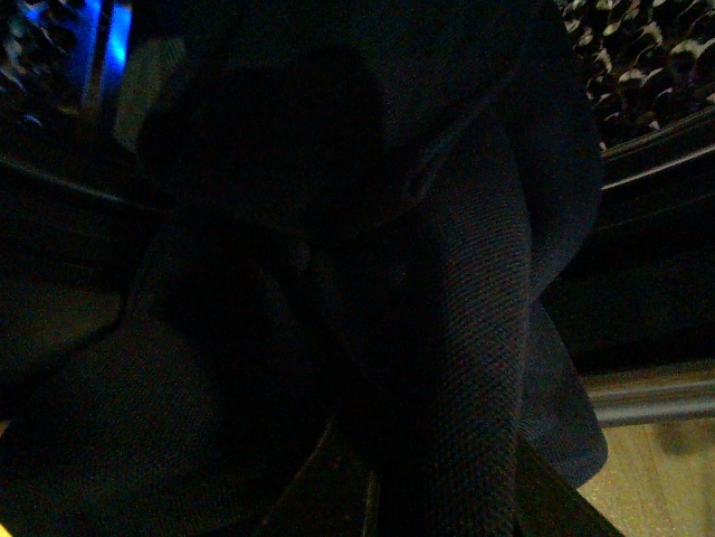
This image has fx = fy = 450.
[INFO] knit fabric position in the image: (469, 335)
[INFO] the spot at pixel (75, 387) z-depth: 97 mm
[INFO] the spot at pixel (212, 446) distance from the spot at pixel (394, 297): 50 mm
